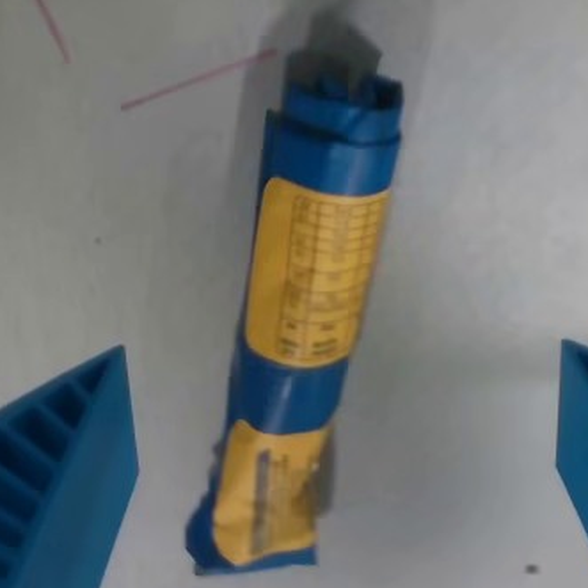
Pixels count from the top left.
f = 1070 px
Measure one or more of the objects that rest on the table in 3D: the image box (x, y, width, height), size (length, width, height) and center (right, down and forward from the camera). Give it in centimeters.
- blue yellow rolled packet: [187, 75, 216, 497]; [14.6, 3.6, 3.6]; [-0.1, 1.2, 30.1] cm

